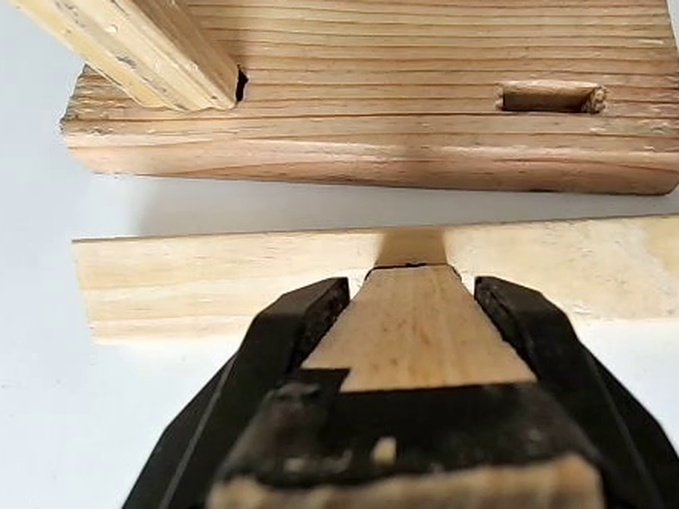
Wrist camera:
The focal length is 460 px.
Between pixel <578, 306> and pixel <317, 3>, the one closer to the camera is pixel <578, 306>.
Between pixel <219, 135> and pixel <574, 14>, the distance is 0.139 m.
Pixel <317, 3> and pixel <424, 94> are 0.058 m apart.
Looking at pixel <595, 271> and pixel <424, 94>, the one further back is pixel <424, 94>.
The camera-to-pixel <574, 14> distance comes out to 0.167 m.
